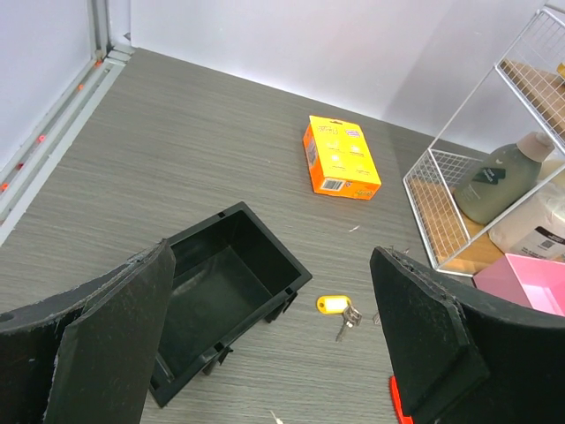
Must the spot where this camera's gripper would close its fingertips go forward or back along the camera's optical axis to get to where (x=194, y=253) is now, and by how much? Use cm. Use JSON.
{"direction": "forward", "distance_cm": 23.9}

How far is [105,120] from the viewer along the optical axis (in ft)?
1.701

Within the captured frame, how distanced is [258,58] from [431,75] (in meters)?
0.352

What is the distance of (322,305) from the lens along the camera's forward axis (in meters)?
0.435

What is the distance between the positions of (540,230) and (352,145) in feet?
1.048

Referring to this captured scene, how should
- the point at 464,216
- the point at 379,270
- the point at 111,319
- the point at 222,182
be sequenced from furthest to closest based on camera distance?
the point at 464,216 > the point at 222,182 > the point at 379,270 > the point at 111,319

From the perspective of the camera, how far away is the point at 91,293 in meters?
0.096

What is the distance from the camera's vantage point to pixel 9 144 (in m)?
0.467

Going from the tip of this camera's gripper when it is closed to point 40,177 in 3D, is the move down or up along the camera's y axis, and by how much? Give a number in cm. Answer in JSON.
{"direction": "up", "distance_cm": 6.3}

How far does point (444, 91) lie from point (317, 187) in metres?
0.401

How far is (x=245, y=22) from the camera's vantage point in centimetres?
63.6

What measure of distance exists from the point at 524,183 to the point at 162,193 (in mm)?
547

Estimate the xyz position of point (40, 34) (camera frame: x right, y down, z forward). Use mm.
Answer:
(-339, -250, 478)

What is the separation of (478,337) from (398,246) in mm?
484

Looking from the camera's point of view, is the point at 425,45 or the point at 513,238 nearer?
the point at 513,238

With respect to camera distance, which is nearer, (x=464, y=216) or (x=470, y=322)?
(x=470, y=322)

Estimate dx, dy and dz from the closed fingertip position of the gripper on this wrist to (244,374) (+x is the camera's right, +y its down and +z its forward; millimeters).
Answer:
(-38, 149, 210)

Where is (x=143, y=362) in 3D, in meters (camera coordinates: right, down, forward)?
(-0.046, 0.049, 0.114)

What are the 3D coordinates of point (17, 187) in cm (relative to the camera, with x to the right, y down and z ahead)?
(-32.7, -3.2, 42.1)

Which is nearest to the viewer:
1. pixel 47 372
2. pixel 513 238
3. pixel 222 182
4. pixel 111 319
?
pixel 47 372

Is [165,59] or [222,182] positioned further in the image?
[165,59]

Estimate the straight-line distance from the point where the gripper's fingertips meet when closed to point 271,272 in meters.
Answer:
0.257

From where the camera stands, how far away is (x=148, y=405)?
1.043ft

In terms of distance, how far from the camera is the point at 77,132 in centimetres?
48.8

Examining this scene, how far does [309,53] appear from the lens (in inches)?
26.53

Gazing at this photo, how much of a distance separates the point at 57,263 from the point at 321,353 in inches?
12.14

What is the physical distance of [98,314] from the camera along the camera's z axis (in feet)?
0.282
